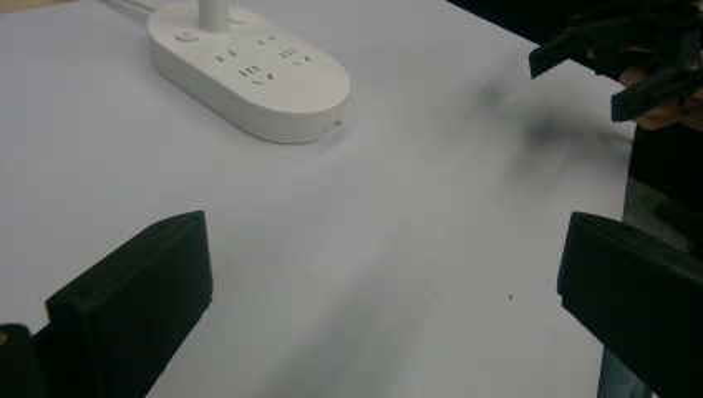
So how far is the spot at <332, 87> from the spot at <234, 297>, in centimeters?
17.2 centimetres

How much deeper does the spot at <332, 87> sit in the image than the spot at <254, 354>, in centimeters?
10.5 centimetres

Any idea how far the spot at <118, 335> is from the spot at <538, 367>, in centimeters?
21.8 centimetres

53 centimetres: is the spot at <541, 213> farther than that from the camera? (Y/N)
N

